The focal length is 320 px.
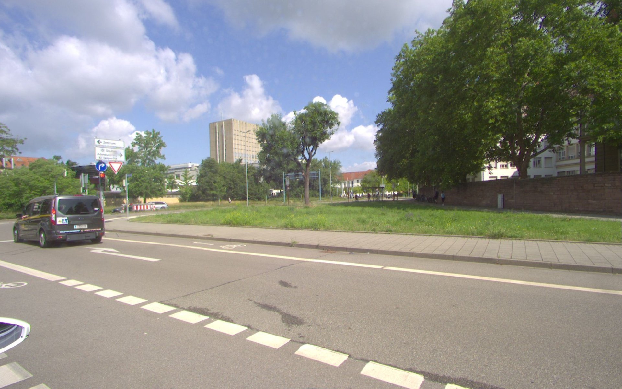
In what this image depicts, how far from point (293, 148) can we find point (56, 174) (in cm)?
3842

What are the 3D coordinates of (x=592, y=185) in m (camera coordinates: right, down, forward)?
(16.03, -0.83, 18.16)

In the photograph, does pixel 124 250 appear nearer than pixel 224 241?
Yes

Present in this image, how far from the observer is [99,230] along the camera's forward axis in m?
12.0

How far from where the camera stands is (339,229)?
13.2m

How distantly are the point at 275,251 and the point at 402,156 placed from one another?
1415 inches

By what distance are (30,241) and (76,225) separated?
3.08m

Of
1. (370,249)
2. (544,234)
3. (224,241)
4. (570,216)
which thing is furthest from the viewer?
(570,216)

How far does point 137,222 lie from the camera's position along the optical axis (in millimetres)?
20231

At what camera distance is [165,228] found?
53.8 feet

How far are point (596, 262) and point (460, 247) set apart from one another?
2.92 metres

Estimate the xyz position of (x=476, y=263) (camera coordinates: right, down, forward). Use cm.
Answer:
(395, 146, 762)

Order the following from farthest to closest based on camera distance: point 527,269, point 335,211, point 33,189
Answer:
point 33,189, point 335,211, point 527,269

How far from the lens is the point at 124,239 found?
43.4ft

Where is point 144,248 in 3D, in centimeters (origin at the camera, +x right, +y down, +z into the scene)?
(-559, 153, 1067)

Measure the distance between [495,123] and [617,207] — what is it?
26.4ft

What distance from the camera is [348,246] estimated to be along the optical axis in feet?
32.4

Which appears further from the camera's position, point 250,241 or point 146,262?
point 250,241

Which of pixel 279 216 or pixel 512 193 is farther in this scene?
pixel 512 193

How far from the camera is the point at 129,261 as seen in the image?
822 cm

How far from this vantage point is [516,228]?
476 inches

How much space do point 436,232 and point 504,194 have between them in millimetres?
18753

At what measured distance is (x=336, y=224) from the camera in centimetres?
1386
